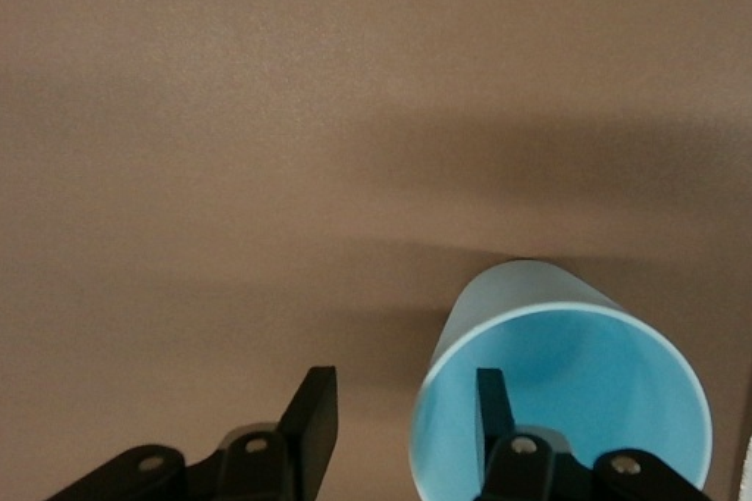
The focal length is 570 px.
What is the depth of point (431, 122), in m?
0.208
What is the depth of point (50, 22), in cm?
20.4
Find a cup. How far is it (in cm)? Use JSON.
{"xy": [592, 375], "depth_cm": 20.3}
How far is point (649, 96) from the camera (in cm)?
20.6
